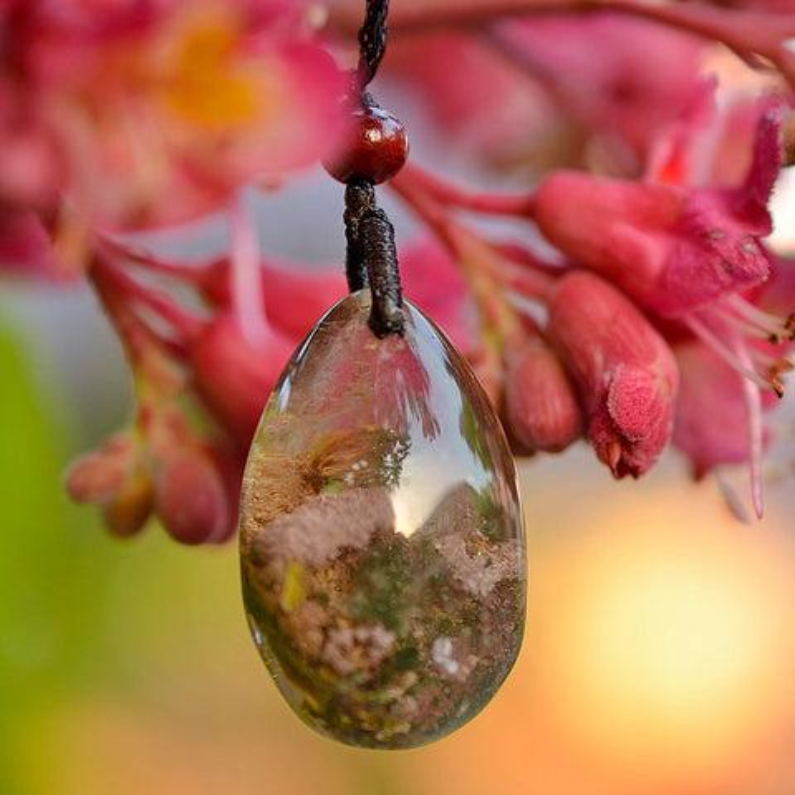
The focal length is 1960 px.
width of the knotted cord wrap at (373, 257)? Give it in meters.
Just about 0.004 meters.
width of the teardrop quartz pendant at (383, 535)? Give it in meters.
Just about 0.021 meters.
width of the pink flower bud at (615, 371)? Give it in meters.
Just about 0.008 meters.
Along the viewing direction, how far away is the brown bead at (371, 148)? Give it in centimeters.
Approximately 15.0 centimeters.
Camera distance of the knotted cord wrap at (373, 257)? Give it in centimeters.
The depth is 14.9 centimeters.
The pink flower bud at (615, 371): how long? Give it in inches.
around 0.7 inches
